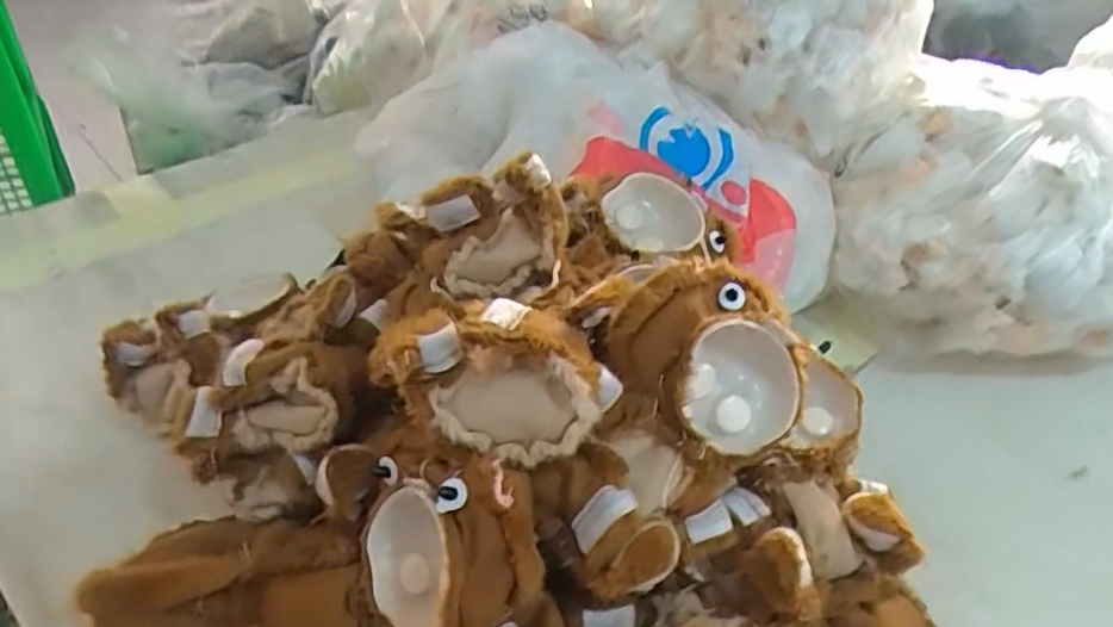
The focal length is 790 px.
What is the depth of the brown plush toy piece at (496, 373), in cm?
30.6
